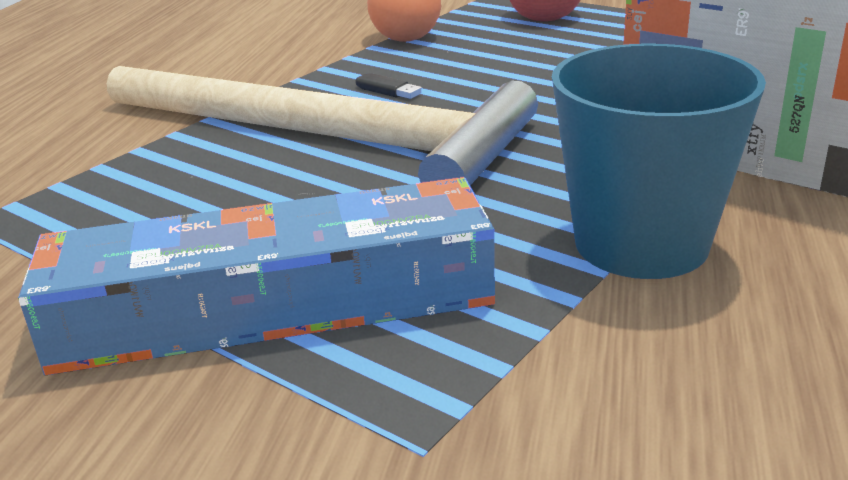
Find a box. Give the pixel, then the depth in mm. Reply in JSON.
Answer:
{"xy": [256, 274], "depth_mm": 343}

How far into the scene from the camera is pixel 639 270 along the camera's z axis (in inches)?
15.09

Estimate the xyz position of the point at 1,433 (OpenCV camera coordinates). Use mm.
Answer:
(-153, 70, 320)

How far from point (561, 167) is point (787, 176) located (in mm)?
115

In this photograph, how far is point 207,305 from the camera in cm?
34.5

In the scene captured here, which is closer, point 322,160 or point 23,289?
point 23,289

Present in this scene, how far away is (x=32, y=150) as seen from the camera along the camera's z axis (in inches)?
21.33

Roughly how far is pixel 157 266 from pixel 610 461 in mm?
182

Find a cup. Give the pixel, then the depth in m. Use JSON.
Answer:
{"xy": [652, 161], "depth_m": 0.347}

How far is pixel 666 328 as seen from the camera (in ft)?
1.167

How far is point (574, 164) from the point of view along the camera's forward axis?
0.374 meters

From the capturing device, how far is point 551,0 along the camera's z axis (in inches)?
27.00

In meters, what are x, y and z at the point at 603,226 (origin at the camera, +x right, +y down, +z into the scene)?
(0.077, -0.006, 0.378)

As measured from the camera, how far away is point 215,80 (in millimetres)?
558

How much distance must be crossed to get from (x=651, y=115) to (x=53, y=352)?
0.807ft

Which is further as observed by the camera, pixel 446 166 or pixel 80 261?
pixel 446 166

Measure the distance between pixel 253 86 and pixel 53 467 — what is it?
0.297 metres

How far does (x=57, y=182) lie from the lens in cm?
50.1

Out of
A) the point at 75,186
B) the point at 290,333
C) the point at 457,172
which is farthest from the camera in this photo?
the point at 75,186
